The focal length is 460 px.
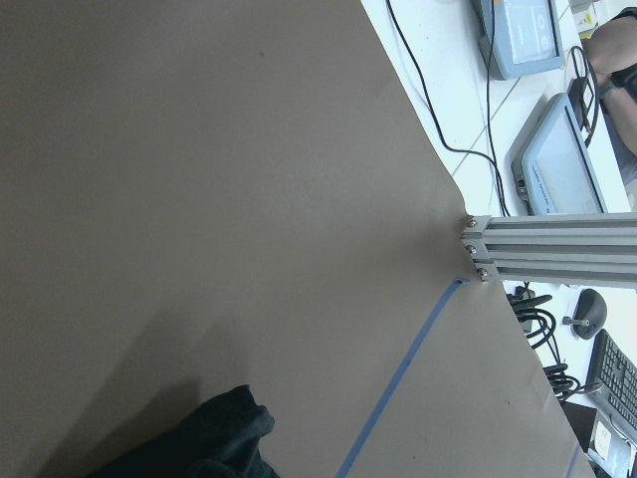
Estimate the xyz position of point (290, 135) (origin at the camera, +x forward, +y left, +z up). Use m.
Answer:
(0.332, 0.021, 0.076)

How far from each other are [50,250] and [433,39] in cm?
55.6

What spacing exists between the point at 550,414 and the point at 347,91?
510 mm

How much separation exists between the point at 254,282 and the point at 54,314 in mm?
120

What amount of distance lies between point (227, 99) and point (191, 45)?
1.47 inches

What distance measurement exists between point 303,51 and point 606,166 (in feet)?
3.143

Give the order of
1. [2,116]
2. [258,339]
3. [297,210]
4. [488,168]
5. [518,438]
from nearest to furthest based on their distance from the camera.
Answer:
1. [2,116]
2. [258,339]
3. [297,210]
4. [518,438]
5. [488,168]

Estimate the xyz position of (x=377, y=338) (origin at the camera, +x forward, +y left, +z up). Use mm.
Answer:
(392, -50, -81)

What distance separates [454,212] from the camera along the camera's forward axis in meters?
0.462

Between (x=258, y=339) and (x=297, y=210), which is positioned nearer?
(x=258, y=339)

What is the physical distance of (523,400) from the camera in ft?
1.835

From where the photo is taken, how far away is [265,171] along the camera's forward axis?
318mm

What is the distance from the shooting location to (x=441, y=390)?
0.452 meters

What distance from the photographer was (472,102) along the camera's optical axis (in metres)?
0.682

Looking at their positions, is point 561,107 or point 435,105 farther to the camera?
point 561,107

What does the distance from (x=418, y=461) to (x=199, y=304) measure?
0.898ft

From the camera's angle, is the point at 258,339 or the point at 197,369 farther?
the point at 258,339

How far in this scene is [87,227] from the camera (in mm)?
245

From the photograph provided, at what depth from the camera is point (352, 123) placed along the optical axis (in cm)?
37.2

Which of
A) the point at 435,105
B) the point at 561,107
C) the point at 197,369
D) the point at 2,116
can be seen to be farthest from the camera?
the point at 561,107

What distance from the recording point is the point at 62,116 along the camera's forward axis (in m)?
0.237

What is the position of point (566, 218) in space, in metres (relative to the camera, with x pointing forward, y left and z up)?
(0.401, -0.215, 0.020)

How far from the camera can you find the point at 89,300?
24.6cm
